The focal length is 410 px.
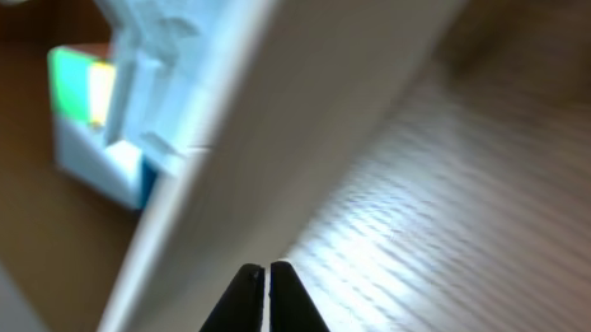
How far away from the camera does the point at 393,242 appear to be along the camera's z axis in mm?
156

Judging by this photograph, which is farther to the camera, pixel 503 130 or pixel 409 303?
pixel 409 303

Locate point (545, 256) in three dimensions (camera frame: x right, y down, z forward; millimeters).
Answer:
(76, 27, 133)

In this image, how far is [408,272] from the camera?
157 mm

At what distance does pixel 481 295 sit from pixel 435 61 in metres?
0.080

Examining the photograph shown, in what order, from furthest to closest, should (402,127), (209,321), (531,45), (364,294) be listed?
(364,294), (402,127), (531,45), (209,321)

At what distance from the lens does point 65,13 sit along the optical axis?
200 millimetres

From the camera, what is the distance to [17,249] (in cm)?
15.0

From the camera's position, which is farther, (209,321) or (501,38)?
(501,38)

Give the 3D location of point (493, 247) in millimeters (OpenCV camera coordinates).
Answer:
(64, 26, 139)

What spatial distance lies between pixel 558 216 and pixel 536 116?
1.21 inches

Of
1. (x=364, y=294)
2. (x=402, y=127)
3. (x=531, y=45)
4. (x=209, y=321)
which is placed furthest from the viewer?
(x=364, y=294)

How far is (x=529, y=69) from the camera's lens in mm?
120

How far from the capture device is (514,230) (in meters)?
0.135

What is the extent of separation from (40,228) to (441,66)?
6.37 inches

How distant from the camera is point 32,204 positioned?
0.164 m

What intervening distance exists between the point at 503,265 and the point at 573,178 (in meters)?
0.035

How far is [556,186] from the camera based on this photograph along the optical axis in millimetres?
125

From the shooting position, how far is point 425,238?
150mm

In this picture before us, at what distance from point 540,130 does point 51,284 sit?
173 millimetres

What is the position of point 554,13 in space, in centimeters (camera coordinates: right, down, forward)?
(6.9, -4.1, 11.3)

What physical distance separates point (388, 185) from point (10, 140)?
164mm

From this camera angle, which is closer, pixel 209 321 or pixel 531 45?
pixel 209 321
